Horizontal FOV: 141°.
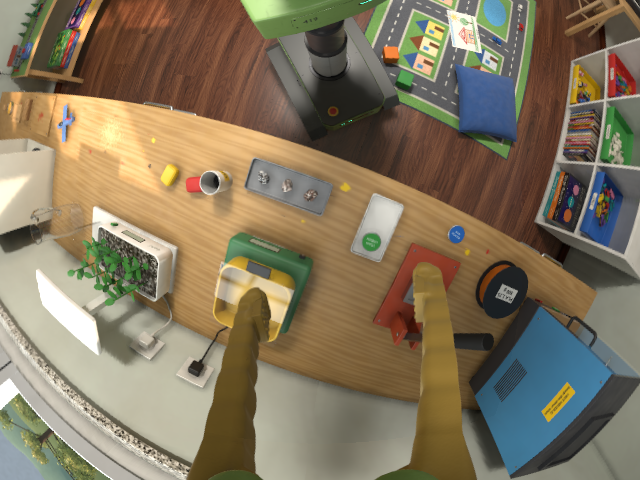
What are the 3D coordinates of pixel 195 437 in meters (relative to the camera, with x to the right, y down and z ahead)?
(-0.283, 0.449, 0.421)

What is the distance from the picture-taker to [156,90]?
1322mm

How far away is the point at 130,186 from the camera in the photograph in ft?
2.059

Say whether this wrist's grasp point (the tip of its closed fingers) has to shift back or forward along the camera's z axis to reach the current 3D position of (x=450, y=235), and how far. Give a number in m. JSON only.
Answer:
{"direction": "forward", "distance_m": 0.416}

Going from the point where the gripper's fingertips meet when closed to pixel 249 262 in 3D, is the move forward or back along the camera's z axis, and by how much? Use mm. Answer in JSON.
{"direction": "forward", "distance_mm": 325}

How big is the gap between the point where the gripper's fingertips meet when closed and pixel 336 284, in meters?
0.487

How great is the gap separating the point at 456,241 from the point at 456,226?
0.038 metres

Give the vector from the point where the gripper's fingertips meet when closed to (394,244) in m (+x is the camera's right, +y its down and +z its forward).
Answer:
(0.167, -0.024, 0.440)

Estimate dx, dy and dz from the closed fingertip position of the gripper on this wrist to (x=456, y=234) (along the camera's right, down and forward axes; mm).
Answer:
(326, -49, 414)

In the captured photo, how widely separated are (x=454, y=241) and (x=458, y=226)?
0.128ft

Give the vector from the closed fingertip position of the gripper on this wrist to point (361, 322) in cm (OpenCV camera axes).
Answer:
(10.0, 18.9, 50.5)

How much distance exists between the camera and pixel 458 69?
109.3cm

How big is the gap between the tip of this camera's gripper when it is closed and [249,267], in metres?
0.362

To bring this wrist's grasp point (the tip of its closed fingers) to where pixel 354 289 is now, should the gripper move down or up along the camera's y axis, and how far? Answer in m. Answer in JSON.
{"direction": "down", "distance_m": 0.091}

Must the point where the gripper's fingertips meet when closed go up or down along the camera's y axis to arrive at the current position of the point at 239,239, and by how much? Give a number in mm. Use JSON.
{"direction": "up", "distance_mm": 36}

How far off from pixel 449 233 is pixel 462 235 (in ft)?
0.125

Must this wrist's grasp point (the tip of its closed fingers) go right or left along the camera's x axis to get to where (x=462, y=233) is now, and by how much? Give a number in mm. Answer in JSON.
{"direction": "right", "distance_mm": 343}

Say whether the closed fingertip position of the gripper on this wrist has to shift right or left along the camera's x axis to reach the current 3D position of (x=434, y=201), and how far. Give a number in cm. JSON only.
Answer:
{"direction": "right", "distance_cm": 26.0}

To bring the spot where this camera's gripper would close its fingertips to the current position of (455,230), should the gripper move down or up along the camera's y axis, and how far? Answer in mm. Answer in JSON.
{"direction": "up", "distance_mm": 59}

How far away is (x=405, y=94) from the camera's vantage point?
1237 mm
